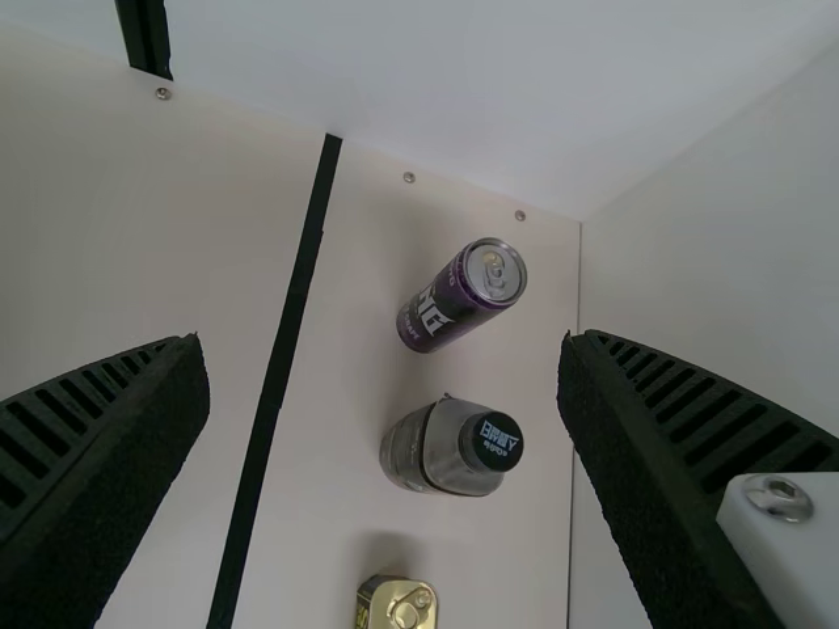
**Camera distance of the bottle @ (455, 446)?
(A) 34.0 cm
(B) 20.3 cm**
A

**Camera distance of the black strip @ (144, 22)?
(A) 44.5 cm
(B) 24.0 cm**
A

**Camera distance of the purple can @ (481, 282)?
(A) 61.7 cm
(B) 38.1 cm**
B

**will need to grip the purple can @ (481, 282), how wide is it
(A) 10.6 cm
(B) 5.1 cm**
B

